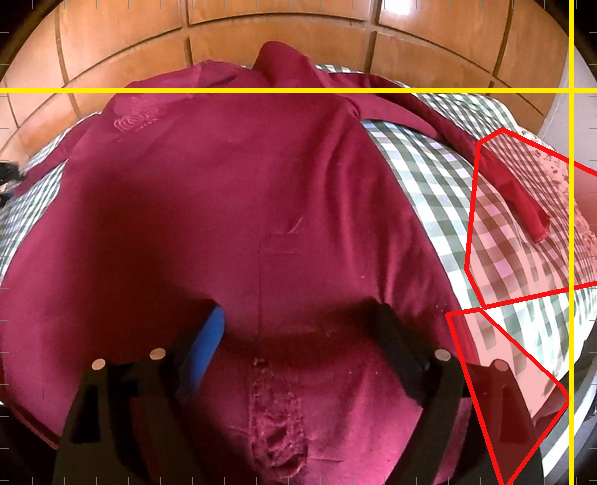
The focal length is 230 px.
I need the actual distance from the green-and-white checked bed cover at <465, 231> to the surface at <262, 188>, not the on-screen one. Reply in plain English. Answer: I get 177 mm.
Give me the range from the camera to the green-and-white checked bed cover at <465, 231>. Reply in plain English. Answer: About 169 mm from the camera.
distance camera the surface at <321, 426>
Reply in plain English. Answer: 85 mm or so.
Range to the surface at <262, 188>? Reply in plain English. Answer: Around 156 mm.
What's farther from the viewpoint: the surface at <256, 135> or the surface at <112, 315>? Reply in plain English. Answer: The surface at <256, 135> is farther.
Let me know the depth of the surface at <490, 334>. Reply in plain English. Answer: Maybe 114 mm.
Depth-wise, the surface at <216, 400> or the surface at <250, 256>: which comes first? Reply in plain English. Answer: It looks like the surface at <216, 400> is nearer.
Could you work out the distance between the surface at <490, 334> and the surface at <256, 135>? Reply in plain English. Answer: They're about 250 mm apart.
